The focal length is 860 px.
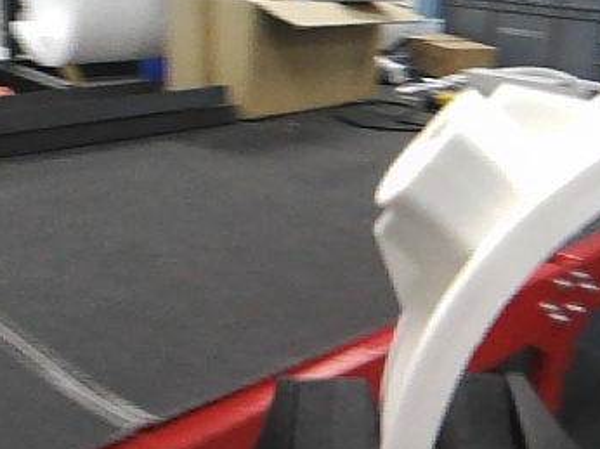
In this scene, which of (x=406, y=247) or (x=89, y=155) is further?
(x=89, y=155)

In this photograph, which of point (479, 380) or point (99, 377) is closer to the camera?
point (479, 380)

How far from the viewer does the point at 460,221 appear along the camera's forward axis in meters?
0.099

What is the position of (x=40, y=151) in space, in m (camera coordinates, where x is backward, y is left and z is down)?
(-1.436, 0.408, -0.117)

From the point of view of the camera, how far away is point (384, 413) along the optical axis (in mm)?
101

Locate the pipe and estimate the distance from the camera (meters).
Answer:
[484, 191], 0.096 meters

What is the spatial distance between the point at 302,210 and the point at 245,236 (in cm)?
14.0

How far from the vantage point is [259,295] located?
3.243ft

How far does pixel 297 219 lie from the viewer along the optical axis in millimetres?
1228

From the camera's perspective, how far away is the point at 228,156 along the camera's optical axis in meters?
1.508

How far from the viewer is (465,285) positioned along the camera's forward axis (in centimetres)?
9.4

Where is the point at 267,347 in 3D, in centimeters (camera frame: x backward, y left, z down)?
(-87.6, 3.2, 12.3)

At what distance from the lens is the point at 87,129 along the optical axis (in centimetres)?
148.9

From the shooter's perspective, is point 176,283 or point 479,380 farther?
point 176,283

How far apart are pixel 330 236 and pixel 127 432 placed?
512 millimetres

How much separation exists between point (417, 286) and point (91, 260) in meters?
0.975

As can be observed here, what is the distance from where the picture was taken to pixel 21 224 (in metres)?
1.149

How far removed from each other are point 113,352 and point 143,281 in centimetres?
16.9
